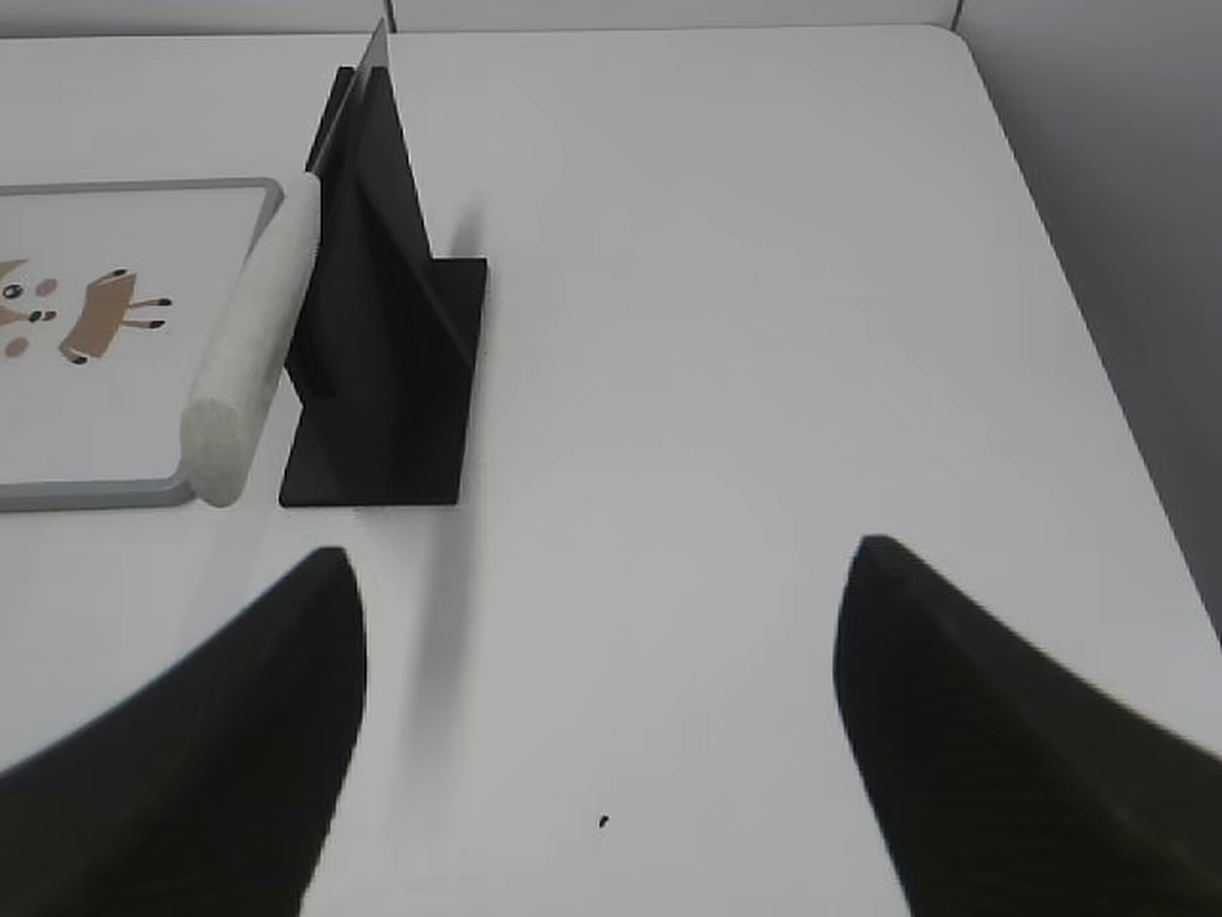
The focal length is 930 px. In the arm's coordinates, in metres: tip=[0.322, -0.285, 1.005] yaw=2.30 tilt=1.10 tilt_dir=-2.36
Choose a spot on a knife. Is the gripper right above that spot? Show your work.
Knife: pixel (254, 365)
Spot straight below the gripper: below the image
Error right in the image ≈ -0.106 m
Error up in the image ≈ 0.126 m
Image right, in the arm's axes = (cos(yaw), sin(yaw)) = (cos(2.30), sin(2.30)) = (-0.666, 0.746)
Image up, in the arm's axes = (-sin(yaw), cos(yaw)) = (-0.746, -0.666)
Move = error right · image right + error up · image up = -0.106 · (-0.666, 0.746) + 0.126 · (-0.746, -0.666) = (-0.023, -0.163) m
Target = tip + move = (0.322, -0.285) + (-0.023, -0.163) = (0.299, -0.448) m
Length of the move = √((-0.023)² + (-0.163)²) = 0.165 m
Lined up (within 0.02 m)? 0.165 ≥ 0.02, so no
